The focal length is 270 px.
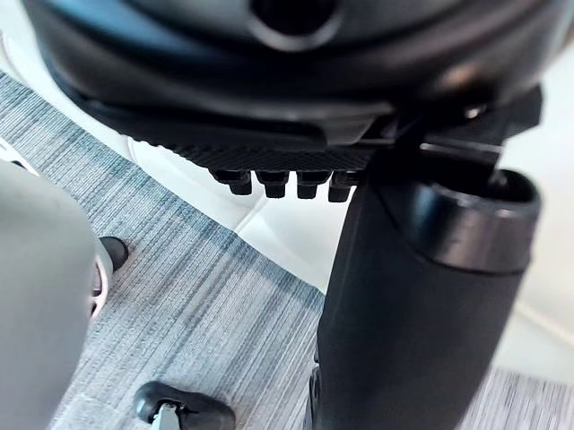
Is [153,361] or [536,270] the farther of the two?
[153,361]

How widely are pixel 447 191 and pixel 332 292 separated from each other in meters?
0.034

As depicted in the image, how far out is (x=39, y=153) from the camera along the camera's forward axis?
504 millimetres

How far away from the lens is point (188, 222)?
55.9 centimetres

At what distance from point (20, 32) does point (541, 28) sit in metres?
0.374

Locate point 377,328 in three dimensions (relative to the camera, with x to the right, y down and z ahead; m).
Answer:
(0.016, 0.020, 0.054)

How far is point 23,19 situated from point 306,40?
32.5 centimetres

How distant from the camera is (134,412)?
19.33 inches

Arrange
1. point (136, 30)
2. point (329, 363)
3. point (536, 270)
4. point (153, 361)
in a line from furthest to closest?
point (153, 361), point (536, 270), point (329, 363), point (136, 30)

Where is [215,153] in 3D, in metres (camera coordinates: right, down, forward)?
(-0.023, -0.021, 0.075)

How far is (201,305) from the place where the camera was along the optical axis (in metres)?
0.545

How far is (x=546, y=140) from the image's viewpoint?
0.806ft

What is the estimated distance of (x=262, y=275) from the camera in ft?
1.917

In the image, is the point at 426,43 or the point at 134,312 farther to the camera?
the point at 134,312

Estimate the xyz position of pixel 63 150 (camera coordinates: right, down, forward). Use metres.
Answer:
(-0.453, -0.152, 0.516)

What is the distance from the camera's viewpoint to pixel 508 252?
0.045m

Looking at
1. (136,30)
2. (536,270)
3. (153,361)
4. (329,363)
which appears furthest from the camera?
(153,361)

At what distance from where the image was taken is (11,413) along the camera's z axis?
0.453 ft

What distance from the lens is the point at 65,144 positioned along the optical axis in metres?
0.518

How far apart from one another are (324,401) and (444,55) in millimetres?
75

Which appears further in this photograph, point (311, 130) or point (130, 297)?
point (130, 297)

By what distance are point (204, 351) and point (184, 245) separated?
21.7 centimetres
